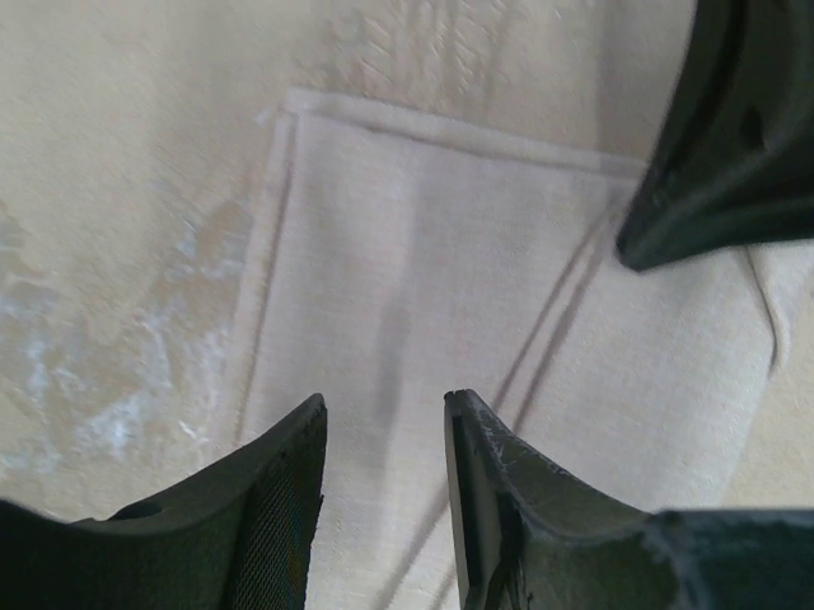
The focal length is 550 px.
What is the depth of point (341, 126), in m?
0.188
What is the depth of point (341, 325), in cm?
19.3
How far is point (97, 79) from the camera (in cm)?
18.5
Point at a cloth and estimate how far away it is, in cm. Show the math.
Location: (439, 282)
Edge pixels: (236, 330), (743, 445)
Apparent size = √((743 − 236)² + (445 − 330)²) = 520 px
True size ≈ 18.5 cm
Depth = focal length × true size / apparent size = 550 × 18.5 / 520 = 19.6 cm
